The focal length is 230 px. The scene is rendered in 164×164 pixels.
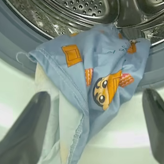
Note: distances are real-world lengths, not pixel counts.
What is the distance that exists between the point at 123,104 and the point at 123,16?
332 millimetres

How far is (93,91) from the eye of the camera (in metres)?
0.247

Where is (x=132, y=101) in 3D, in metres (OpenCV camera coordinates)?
(0.061, 0.023, 0.279)

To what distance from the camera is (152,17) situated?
541 millimetres

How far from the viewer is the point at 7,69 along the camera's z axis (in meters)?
0.264

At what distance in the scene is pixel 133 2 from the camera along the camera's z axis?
52.7 cm

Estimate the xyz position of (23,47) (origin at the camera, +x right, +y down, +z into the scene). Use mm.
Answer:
(-62, -37, 252)

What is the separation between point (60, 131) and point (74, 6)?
0.391m

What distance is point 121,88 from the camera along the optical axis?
25.7 cm

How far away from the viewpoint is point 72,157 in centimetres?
25.0

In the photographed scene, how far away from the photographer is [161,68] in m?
0.243

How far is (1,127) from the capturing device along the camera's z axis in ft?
0.987

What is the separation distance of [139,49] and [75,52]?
0.263 feet

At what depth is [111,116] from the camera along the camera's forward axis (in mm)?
253

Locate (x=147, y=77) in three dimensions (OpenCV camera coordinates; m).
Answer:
(0.071, -0.004, 0.251)
